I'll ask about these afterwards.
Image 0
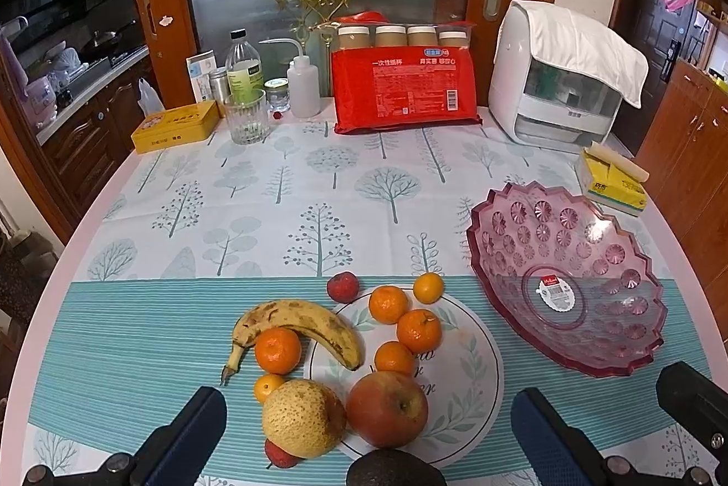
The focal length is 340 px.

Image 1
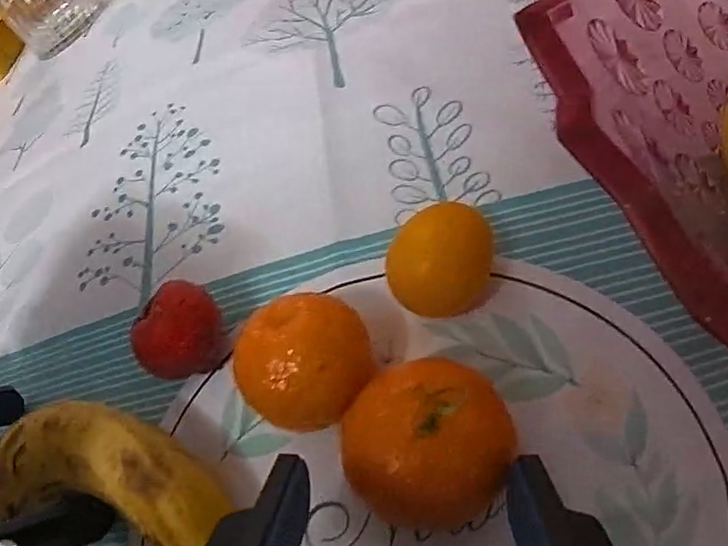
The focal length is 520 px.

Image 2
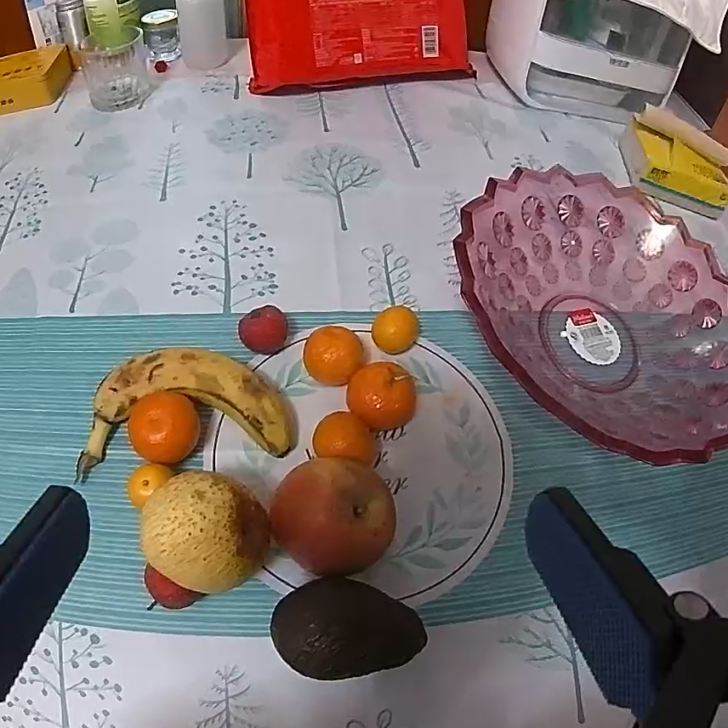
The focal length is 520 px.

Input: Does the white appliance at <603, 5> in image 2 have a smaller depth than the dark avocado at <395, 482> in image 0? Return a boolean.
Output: False
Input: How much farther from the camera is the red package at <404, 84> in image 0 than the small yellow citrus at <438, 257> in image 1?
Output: 37.1 cm.
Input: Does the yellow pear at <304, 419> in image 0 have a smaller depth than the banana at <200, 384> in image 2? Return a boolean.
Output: True
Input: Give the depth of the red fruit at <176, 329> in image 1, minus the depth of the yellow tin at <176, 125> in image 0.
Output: -39.0 cm.
